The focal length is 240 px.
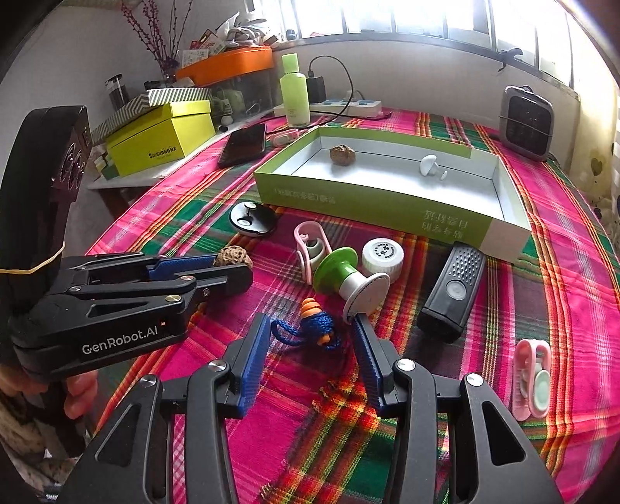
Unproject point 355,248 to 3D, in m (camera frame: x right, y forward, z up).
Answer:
(0.036, 0.176, 0.009)

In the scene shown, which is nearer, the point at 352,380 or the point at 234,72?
the point at 352,380

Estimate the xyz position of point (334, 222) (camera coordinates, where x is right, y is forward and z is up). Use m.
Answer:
(0.023, 0.199, 0.032)

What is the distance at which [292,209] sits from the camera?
22.0 cm

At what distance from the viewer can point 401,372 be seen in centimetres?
7.3

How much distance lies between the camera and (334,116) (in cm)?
44.4

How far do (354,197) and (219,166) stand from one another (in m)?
0.24

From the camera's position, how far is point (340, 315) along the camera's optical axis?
141 millimetres

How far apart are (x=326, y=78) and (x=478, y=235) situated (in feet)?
2.16

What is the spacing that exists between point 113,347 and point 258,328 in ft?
0.21

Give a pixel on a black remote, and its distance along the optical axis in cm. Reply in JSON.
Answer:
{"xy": [453, 287], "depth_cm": 11.6}

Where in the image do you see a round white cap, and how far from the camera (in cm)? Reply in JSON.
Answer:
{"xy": [382, 254], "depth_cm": 14.4}

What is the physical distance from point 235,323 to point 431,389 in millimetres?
122

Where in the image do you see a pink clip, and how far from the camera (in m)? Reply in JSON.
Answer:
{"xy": [310, 244], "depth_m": 0.171}

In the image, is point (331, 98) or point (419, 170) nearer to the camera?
point (419, 170)

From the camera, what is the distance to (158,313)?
76mm

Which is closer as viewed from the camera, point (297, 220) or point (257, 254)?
point (257, 254)

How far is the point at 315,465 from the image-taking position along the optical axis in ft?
0.27

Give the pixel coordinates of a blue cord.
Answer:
(316, 322)

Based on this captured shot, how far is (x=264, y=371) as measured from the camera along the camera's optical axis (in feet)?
0.40

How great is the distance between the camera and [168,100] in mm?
346
